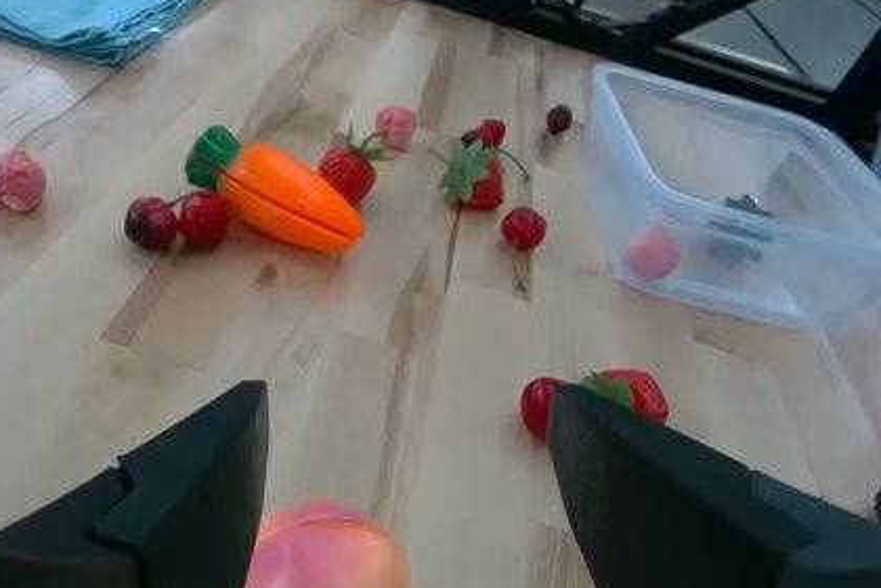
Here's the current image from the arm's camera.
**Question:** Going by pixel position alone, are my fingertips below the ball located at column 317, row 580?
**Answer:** no

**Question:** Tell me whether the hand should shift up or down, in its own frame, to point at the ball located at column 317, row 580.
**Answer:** down

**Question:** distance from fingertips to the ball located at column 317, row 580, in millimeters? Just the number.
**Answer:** 99

